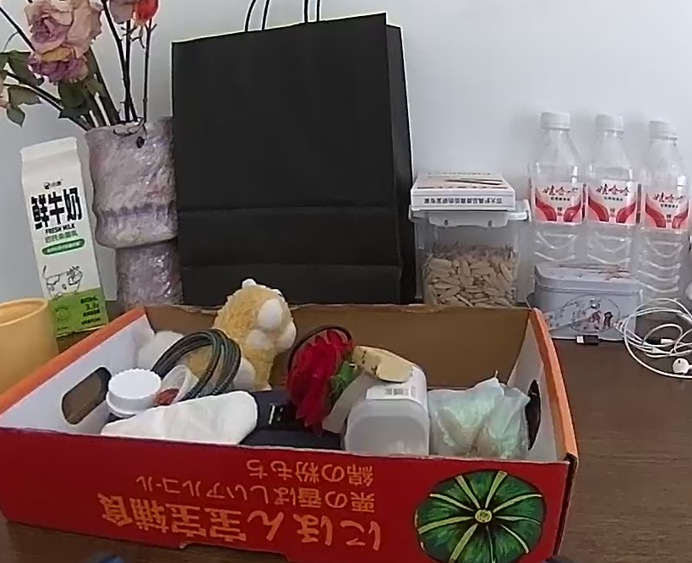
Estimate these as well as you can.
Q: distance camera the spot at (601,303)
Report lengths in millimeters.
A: I'd say 589 millimeters.
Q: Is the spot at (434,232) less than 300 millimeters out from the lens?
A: No.
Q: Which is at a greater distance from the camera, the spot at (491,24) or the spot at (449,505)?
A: I'd go with the spot at (491,24).
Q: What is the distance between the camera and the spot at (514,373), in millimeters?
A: About 464 millimeters from the camera.
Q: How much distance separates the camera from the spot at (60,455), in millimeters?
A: About 301 millimeters.
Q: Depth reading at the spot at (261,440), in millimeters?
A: Roughly 351 millimeters.
